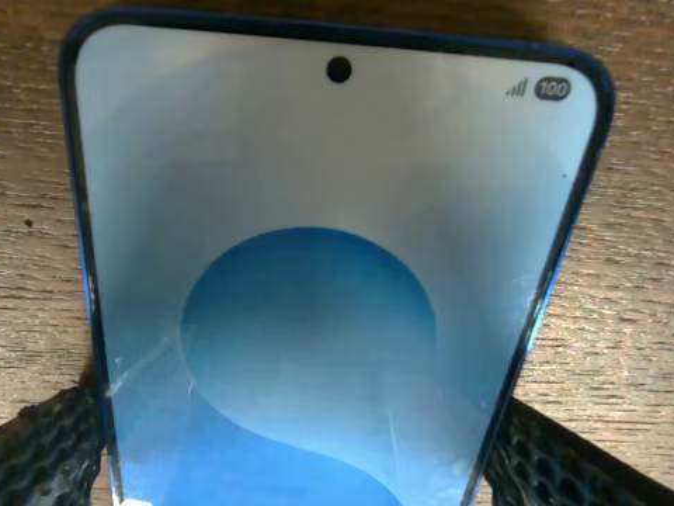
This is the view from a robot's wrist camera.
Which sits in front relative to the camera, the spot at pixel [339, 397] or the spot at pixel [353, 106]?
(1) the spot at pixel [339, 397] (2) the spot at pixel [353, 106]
2
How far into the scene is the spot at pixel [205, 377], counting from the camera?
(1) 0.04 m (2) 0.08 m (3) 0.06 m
2
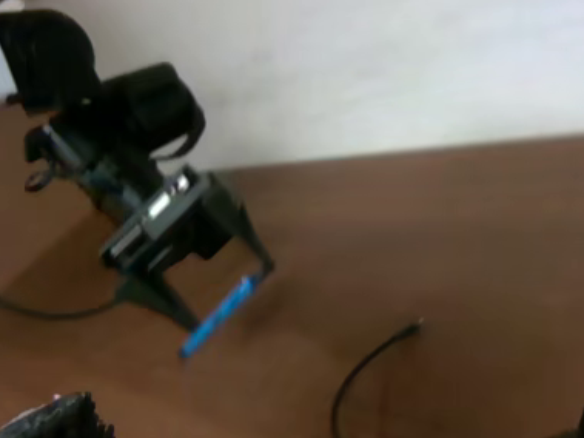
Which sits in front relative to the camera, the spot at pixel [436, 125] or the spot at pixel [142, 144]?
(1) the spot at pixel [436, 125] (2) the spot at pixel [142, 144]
2
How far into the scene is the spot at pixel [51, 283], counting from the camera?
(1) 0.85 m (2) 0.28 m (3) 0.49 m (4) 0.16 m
1
